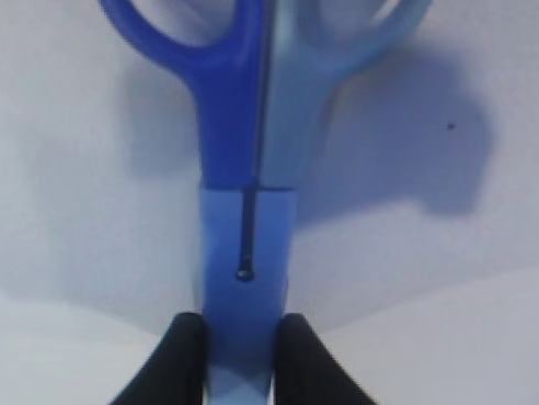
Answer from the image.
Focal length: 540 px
To face the blue scissors at (247, 186) head-on, the hand should translate 1 mm right and 43 mm up.
The estimated depth of the blue scissors at (247, 186) from the camera is 95 mm.
